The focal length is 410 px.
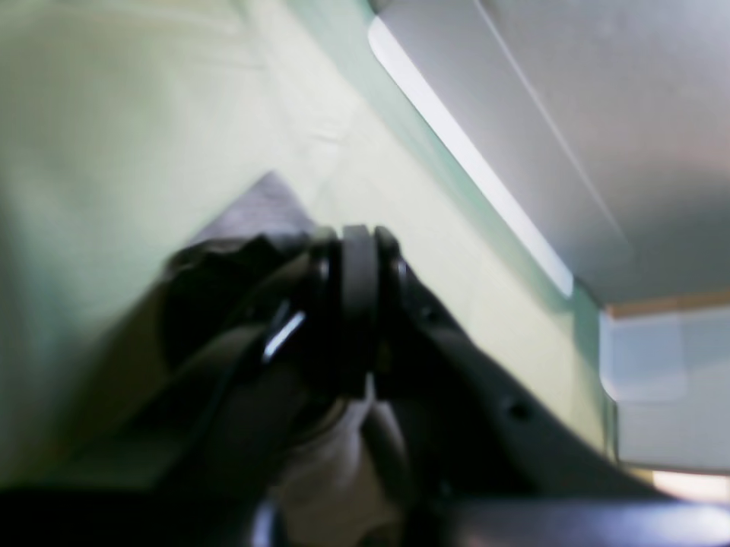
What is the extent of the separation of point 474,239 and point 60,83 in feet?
1.451

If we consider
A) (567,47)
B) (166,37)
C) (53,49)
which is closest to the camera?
(53,49)

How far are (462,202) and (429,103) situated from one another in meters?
0.132

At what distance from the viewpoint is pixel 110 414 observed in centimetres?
22.4

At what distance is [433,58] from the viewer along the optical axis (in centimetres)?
50.9

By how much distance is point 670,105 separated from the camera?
1.574ft

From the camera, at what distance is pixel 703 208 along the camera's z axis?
22.52 inches

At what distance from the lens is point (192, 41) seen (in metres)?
0.316

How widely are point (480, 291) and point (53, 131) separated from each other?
44.4cm

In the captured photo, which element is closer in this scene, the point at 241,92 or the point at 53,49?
the point at 53,49

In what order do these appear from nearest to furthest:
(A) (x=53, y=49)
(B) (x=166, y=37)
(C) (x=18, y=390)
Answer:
(C) (x=18, y=390), (A) (x=53, y=49), (B) (x=166, y=37)

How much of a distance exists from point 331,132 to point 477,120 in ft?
0.821

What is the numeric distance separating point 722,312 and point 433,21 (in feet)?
2.177

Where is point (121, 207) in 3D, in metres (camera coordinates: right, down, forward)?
(-0.155, -0.042, 0.254)

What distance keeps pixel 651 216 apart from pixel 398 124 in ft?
1.306

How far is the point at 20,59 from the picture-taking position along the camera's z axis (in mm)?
232

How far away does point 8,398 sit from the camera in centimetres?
19.7

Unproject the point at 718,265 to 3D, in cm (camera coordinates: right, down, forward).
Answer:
(52.8, -1.2, 64.0)

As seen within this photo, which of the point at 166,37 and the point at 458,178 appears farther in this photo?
the point at 458,178

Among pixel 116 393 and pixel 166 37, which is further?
pixel 166 37

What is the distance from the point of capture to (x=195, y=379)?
6.8 cm

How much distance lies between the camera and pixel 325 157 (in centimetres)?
38.5

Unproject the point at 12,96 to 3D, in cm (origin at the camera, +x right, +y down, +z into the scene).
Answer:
(-20.3, -10.2, 22.5)
